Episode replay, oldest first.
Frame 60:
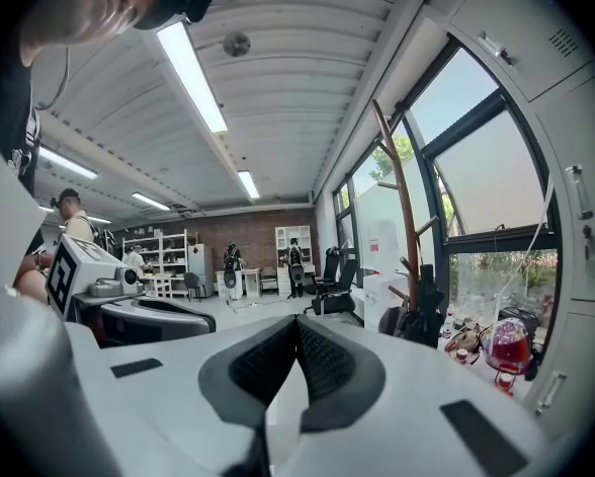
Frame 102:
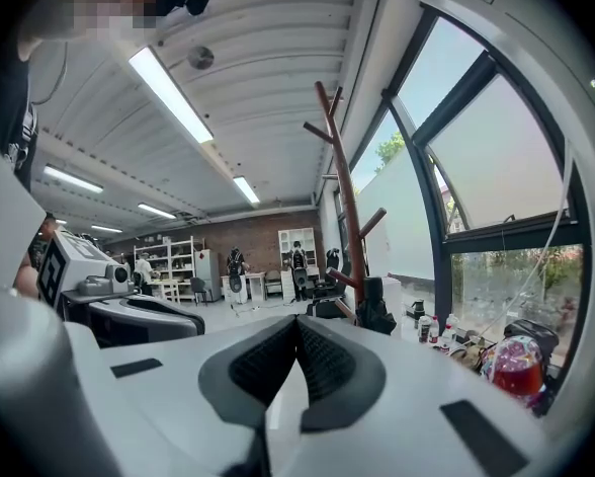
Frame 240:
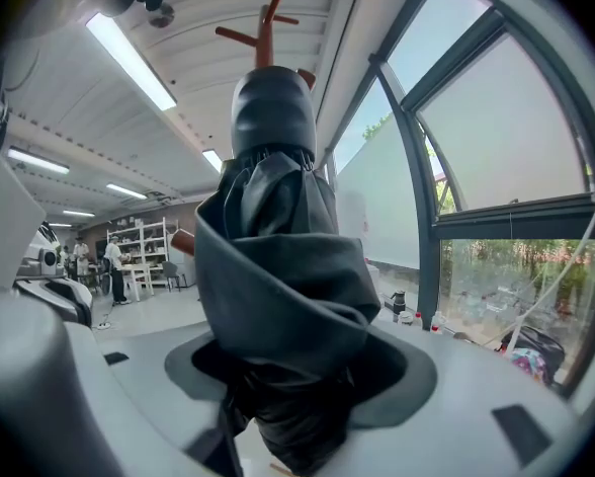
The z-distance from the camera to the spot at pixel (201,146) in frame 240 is 6.9 ft.
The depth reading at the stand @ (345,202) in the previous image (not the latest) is 1.2 ft.
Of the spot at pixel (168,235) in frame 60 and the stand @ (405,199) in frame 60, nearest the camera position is the stand @ (405,199) in frame 60.
